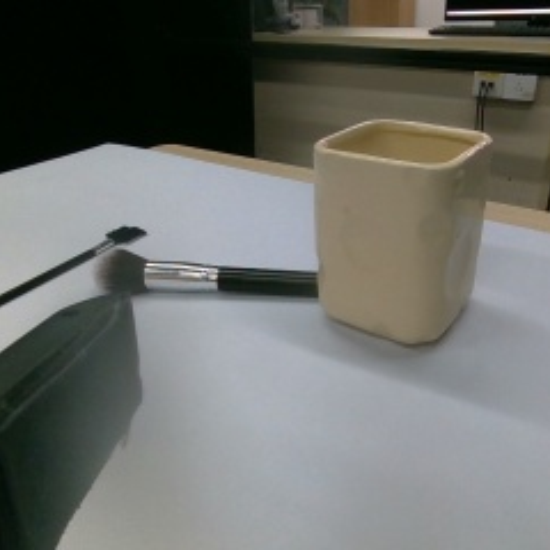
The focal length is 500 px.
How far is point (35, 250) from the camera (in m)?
0.41
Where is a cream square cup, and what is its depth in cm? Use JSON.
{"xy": [402, 230], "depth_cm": 24.9}
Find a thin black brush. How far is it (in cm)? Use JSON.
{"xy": [40, 278], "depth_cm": 36.5}
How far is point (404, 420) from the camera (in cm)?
23.8
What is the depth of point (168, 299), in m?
0.34
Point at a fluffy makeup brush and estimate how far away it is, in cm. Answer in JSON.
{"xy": [195, 276], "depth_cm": 33.6}
